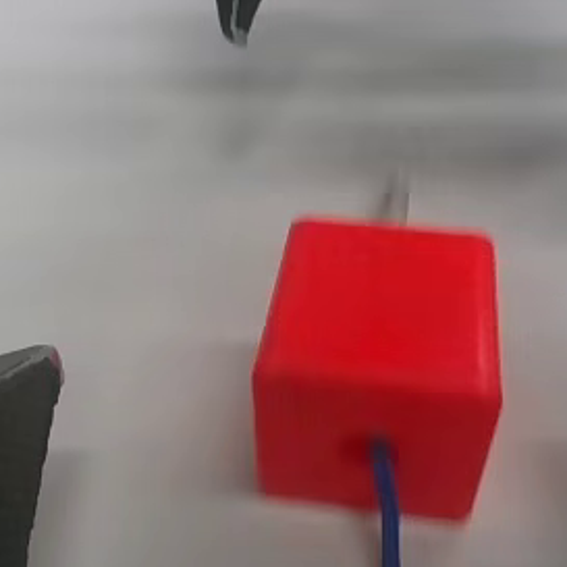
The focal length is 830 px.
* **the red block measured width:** 3 cm
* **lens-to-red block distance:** 10 cm
